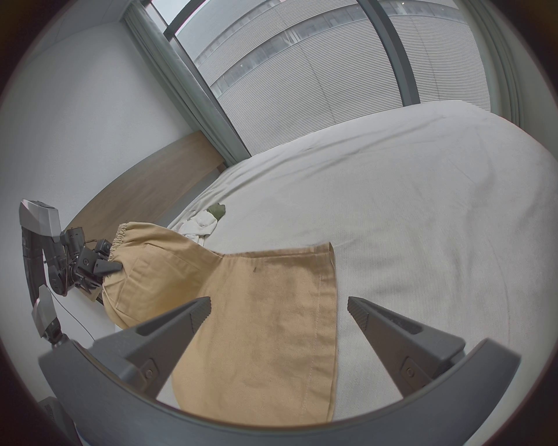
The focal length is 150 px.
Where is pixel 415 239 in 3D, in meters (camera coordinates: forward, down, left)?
(0.144, 0.020, -0.169)

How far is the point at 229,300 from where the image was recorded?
0.231 meters

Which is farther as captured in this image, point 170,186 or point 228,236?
point 170,186

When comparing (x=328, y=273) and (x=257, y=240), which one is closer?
(x=328, y=273)

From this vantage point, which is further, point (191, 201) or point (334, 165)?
point (191, 201)

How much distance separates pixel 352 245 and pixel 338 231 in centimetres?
3.7

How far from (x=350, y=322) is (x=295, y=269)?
105mm

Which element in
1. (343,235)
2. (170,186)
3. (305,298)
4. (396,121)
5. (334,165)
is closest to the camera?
(305,298)

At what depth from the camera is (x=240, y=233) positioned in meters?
0.364

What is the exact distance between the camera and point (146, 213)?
77.5cm

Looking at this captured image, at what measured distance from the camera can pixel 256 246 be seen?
0.297 m

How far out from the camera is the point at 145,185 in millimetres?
784

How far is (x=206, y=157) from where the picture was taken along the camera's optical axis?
1197mm

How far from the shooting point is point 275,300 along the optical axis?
0.628ft

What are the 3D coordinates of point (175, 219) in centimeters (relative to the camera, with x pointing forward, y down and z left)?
(87.9, -3.0, 67.1)

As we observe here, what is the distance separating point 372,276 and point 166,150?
4.484 ft

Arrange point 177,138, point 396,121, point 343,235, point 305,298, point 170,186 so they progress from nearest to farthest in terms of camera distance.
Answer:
point 305,298 → point 343,235 → point 396,121 → point 170,186 → point 177,138

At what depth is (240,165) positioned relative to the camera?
3.820 feet

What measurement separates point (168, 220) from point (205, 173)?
509mm

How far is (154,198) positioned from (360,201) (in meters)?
1.140

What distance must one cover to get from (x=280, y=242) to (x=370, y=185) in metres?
0.205

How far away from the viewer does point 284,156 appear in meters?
0.695

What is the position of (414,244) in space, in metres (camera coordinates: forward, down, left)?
(0.141, 0.024, -0.164)
